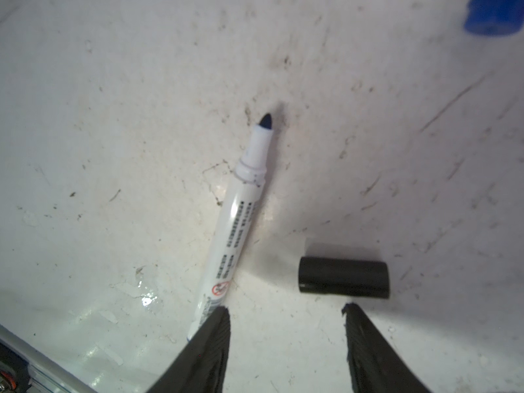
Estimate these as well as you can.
- the black cap located at (343, 277) ↔ the table located at (75, 102) distance: 0.145 m
- the black cap located at (343, 277) longest dimension: 0.035 m
